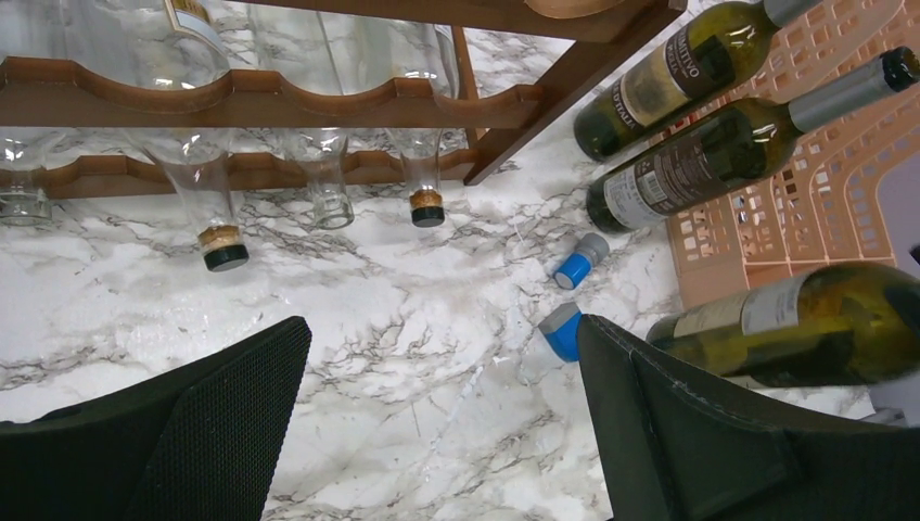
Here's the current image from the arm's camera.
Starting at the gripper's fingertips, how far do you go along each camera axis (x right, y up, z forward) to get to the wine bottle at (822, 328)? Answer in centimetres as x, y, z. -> [21.2, -1.7, 11.7]
